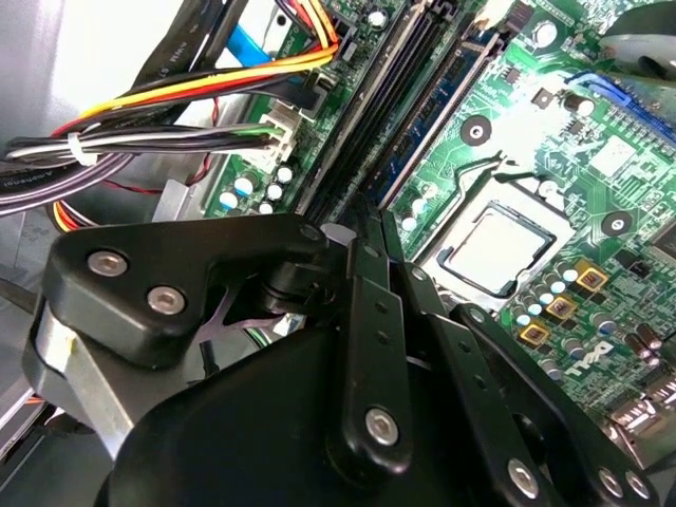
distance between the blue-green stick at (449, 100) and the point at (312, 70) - 5.1 centimetres
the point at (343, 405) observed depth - 6.5 centimetres
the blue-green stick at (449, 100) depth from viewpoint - 15.1 centimetres
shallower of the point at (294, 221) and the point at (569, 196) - The point at (294, 221)
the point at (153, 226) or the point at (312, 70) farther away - The point at (312, 70)
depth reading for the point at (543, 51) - 14.9 centimetres
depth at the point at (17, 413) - 16.4 centimetres
